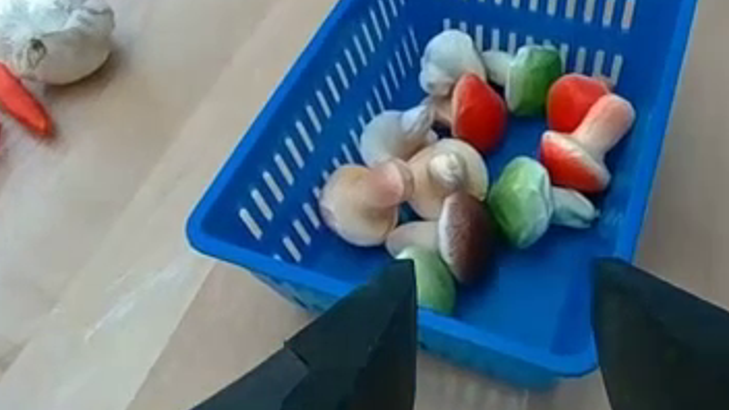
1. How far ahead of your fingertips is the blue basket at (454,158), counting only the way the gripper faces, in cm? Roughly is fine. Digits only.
11
